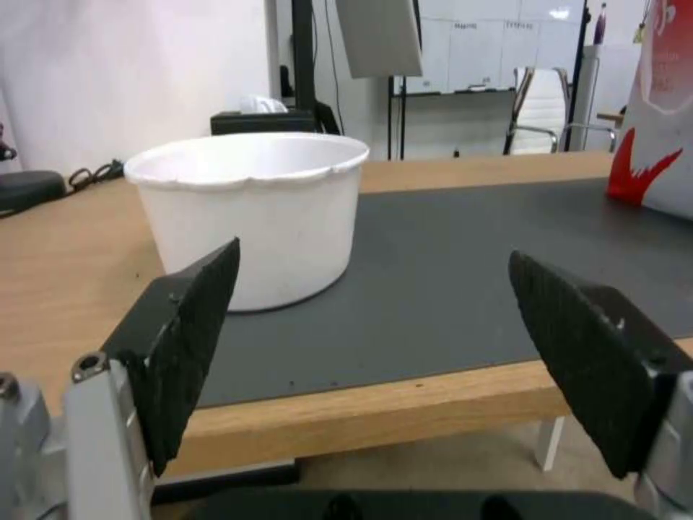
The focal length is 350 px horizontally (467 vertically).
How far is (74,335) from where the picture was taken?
0.28 metres

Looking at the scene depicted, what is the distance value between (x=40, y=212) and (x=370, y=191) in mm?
534

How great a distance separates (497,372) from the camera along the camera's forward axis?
0.797ft

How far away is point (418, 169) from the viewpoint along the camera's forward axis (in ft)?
2.52

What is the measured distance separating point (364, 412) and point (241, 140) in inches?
12.72

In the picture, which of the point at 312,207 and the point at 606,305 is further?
the point at 312,207

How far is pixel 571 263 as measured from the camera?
0.37 m

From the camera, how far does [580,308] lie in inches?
3.48

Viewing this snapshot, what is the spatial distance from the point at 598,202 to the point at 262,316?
1.763 feet

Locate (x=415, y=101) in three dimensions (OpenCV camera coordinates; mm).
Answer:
(608, -1050, 3055)

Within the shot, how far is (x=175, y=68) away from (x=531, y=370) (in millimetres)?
798

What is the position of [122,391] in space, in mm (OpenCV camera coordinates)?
(-45, 20, 70)

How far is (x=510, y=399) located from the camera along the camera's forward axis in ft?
0.76

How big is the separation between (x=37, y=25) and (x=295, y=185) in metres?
0.79

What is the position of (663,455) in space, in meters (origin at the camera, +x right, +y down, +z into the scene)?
(0.064, 0.029, 0.070)

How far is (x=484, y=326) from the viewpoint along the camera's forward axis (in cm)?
28.4

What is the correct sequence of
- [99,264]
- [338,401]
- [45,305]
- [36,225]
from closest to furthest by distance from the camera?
[338,401] → [45,305] → [99,264] → [36,225]

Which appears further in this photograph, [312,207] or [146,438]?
[312,207]

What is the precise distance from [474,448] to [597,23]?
3183mm

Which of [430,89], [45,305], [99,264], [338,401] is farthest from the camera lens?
[430,89]

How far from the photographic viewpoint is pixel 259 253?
0.28 metres

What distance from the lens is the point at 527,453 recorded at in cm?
118.7
